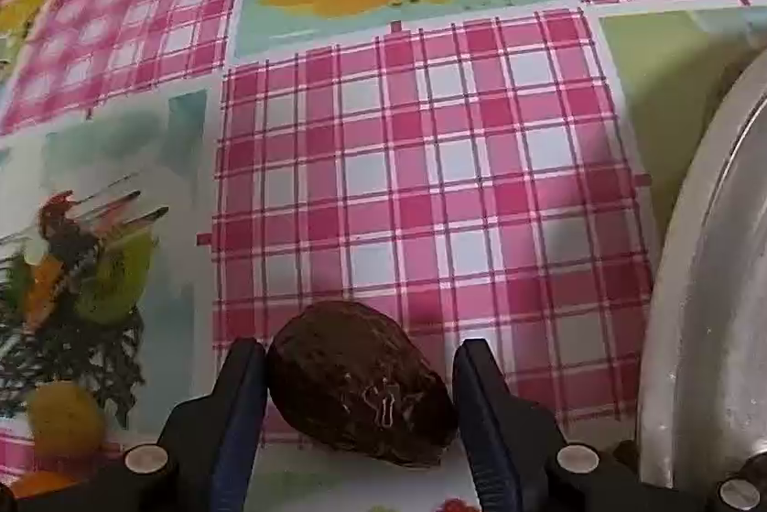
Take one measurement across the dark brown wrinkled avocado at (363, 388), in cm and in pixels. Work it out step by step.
Real size ≈ 3.0 cm
Endpoints: (334, 447), (396, 323)
Size in pixels = √((396 − 334)² + (447 − 323)²) = 139 px
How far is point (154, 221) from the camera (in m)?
0.176
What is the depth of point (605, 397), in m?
0.122
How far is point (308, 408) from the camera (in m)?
0.110
